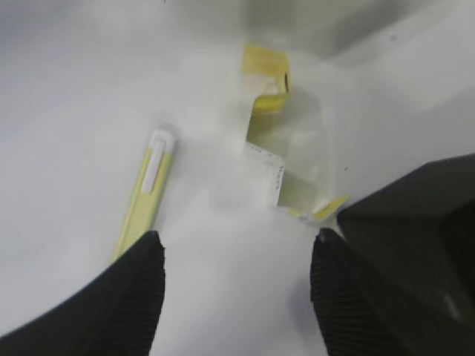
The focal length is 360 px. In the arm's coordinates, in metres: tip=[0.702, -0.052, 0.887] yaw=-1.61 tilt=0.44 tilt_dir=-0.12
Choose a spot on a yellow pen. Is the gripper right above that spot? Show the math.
Yellow pen: at (149, 189)
Going straight down, the gripper lands at: (225, 208)
Offset right in the image ≈ -0.044 m
Offset up in the image ≈ 0.012 m
Image right, in the arm's axes = (cos(yaw), sin(yaw)) = (cos(-1.61), sin(-1.61)) = (-0.039, -0.999)
Image up, in the arm's axes = (-sin(yaw), cos(yaw)) = (0.999, -0.039)
Move = offset right × image right + offset up × image up = -0.044 × (-0.039, -0.999) + 0.012 × (0.999, -0.039) = (0.014, 0.043) m
Target = tip + move = (0.702, -0.052) + (0.014, 0.043) = (0.716, -0.009) m
Distance to move = √(0.014² + 0.043²) = 0.045 m
Lined up (within 0.02 m)? 0.045 ≥ 0.02, so no
